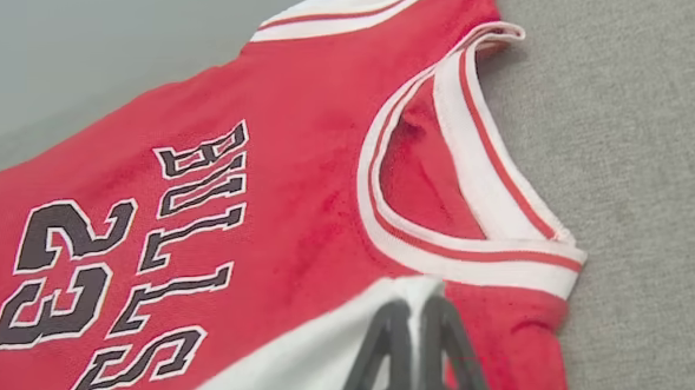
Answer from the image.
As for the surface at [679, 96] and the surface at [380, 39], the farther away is the surface at [380, 39].
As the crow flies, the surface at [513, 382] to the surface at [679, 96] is 5.1 inches.
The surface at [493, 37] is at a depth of 10.5 inches.
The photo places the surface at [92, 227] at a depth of 13.0 inches.
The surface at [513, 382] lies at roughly 6.2 inches from the camera.
